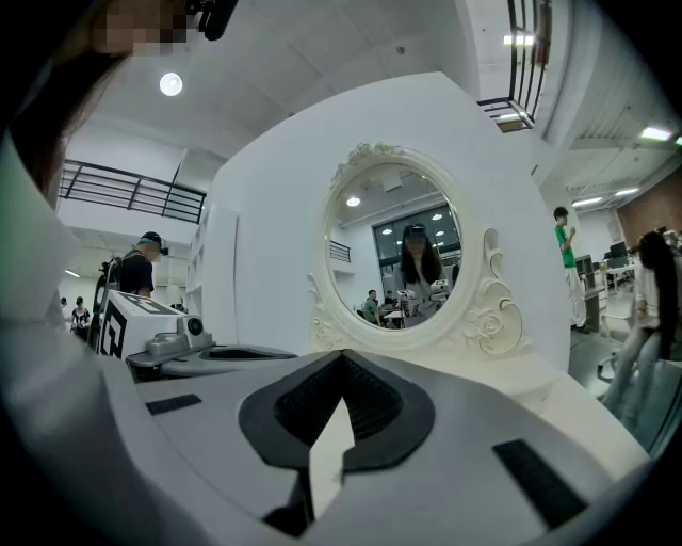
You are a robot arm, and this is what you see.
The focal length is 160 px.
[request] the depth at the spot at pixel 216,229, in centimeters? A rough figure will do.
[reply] Depth: 105 centimeters.
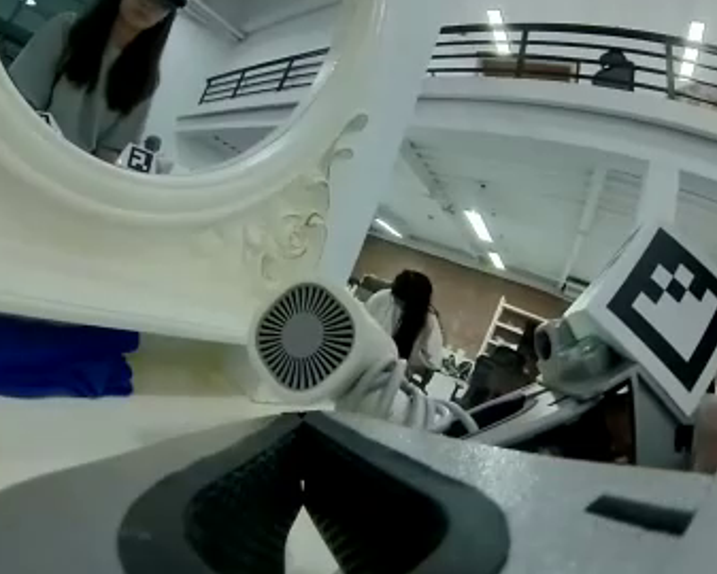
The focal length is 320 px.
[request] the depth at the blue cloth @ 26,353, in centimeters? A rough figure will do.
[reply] Depth: 16 centimeters.
